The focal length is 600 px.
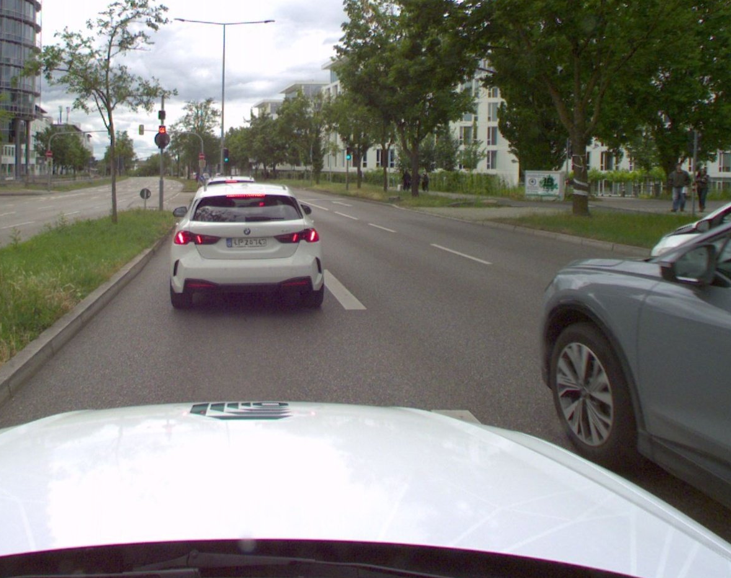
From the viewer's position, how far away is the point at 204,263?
643 cm

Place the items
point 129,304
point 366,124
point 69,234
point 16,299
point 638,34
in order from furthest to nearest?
point 366,124 → point 638,34 → point 69,234 → point 129,304 → point 16,299

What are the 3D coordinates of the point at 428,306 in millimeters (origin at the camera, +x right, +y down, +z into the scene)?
(656, 175, 7504)

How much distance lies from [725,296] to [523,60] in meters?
19.7

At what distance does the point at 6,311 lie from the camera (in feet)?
17.3

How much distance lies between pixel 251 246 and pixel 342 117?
108 feet

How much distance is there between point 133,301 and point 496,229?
12.1 m

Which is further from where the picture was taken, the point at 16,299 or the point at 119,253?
the point at 119,253

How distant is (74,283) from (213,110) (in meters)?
71.3

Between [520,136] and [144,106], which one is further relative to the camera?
[520,136]

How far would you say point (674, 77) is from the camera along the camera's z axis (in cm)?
3135

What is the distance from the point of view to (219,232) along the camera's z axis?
6419 mm

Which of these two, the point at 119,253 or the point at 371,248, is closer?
the point at 119,253

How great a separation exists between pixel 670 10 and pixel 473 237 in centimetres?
728

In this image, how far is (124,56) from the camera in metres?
14.5

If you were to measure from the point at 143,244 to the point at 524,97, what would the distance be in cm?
2640

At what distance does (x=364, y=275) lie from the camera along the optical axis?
9656 millimetres

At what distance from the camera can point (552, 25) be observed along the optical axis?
1696 centimetres

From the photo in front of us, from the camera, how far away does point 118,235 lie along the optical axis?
40.6 ft

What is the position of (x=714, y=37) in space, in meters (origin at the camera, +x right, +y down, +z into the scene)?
(16.39, -12.13, 31.74)

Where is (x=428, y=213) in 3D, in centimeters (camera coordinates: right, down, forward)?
(222, -290, 2405)

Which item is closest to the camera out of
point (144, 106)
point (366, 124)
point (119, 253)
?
point (119, 253)

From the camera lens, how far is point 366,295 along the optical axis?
26.1ft
